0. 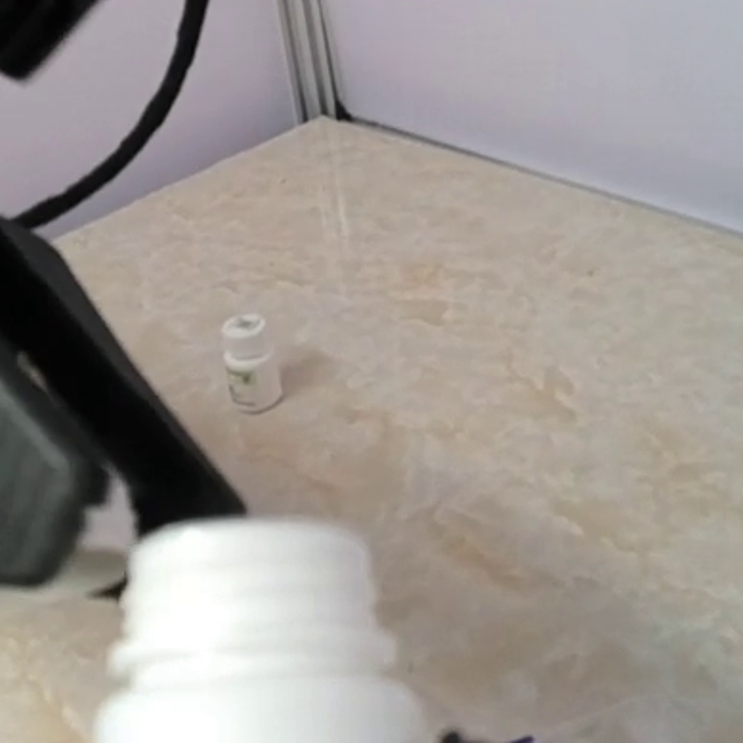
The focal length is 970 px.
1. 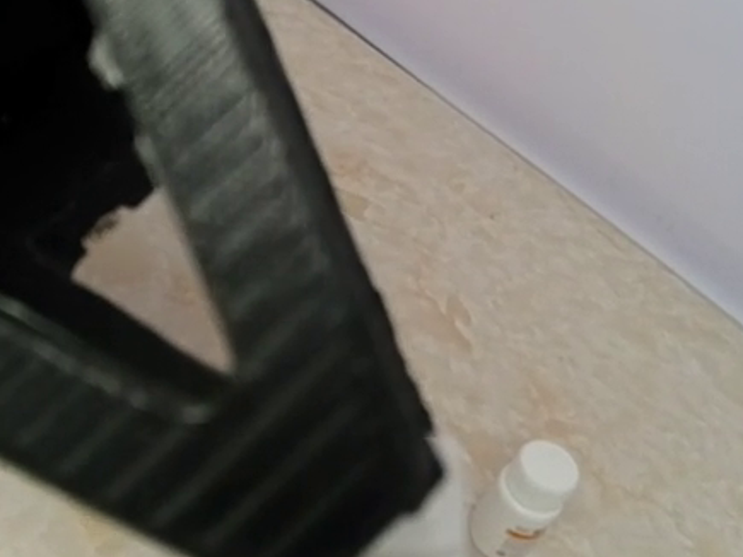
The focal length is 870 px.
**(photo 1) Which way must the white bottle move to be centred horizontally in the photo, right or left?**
left

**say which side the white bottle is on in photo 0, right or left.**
left

